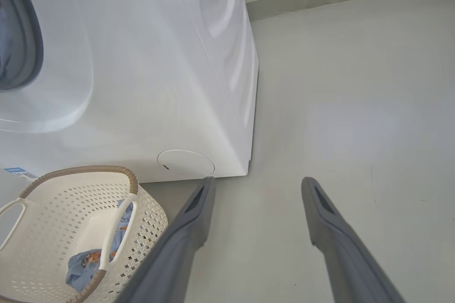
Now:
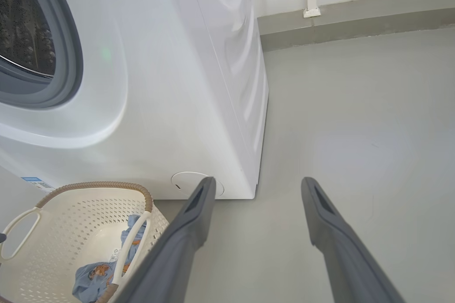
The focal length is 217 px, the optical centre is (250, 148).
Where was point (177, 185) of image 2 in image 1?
[165, 166]
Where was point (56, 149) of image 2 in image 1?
[30, 135]
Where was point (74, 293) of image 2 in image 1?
[68, 282]
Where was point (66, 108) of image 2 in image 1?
[31, 88]
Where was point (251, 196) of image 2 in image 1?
[244, 173]
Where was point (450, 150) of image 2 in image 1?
[452, 113]
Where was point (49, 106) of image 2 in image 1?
[13, 87]
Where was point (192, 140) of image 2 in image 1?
[173, 115]
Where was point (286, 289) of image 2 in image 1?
[284, 265]
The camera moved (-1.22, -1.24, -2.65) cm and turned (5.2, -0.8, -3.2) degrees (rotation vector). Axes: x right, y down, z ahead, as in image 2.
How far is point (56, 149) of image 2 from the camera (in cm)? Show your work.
In image 1: (30, 135)
Lens distortion: too large to triangulate
Depth: about 38.3 cm
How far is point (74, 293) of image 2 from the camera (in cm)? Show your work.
In image 1: (68, 282)
Lens distortion: too large to triangulate
Depth: about 36.7 cm
